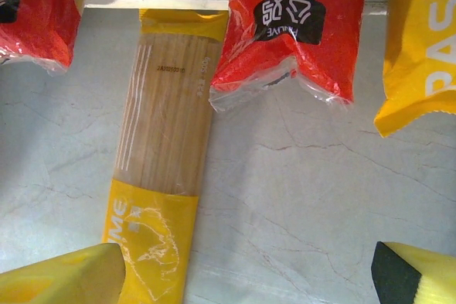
Prompt: With the camera turning leftward, would whatever is at the centre of the current view leave the shot earlier or later than the yellow spaghetti pack at (438, 70)?
Response: Later

Prompt: Suppose the red spaghetti pack at (294, 24) got nudged directly toward the yellow spaghetti pack at (438, 70). Would it move to the left or right in the image?
Response: Right

